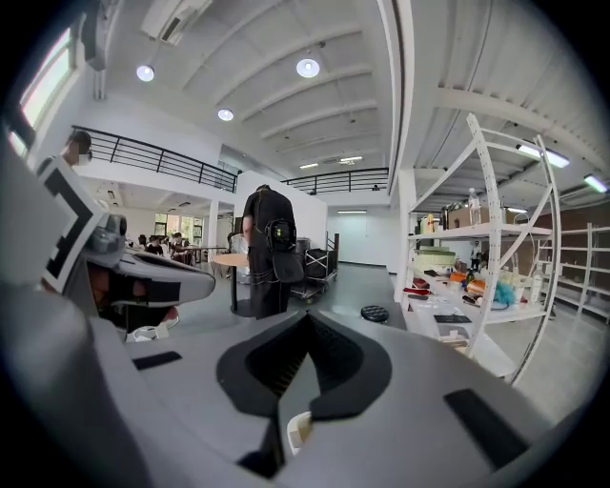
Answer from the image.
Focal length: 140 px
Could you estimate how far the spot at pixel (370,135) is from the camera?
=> Approx. 465cm.
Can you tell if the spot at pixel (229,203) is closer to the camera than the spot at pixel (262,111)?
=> No.
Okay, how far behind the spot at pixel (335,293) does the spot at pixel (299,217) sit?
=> Approx. 101cm.
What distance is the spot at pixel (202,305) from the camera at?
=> Approx. 173cm.
